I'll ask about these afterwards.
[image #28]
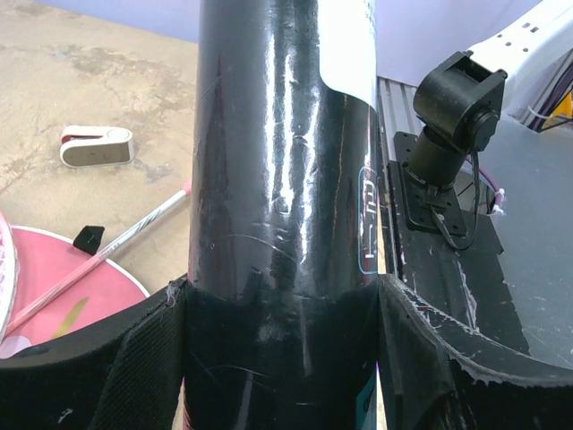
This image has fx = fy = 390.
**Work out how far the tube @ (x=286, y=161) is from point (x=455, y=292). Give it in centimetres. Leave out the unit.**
31.4

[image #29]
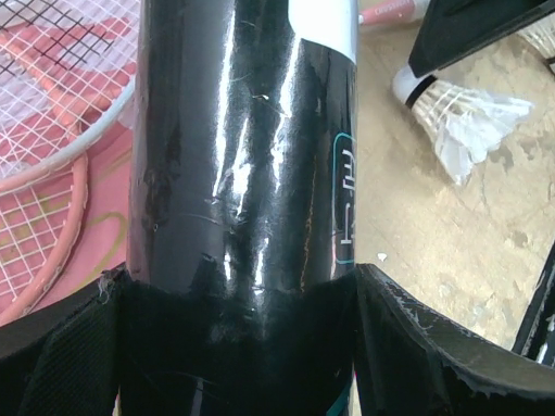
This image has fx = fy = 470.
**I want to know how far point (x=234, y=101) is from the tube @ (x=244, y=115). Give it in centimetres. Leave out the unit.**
0.4

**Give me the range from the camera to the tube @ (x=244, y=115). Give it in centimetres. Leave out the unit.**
10.8

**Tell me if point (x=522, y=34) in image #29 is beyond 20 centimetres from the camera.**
Yes.

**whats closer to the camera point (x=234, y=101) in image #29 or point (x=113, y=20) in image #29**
point (x=234, y=101) in image #29

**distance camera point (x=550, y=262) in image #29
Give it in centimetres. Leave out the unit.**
31.9

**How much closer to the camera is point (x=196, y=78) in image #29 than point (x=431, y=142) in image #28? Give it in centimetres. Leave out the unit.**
32.2

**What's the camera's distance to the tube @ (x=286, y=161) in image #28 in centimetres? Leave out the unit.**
10.6

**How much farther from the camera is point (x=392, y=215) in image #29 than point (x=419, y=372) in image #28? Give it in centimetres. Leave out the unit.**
20.4

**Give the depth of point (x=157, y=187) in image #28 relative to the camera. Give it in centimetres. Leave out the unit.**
39.4

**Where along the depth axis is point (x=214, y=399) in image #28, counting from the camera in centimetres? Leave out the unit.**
10.7

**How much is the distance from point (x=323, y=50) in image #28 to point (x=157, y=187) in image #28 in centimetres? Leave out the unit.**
31.5

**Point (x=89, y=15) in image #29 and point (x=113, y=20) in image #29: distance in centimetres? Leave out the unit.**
1.4

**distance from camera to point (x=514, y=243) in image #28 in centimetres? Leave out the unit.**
42.8

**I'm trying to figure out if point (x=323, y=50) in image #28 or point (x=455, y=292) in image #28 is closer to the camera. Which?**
point (x=323, y=50) in image #28

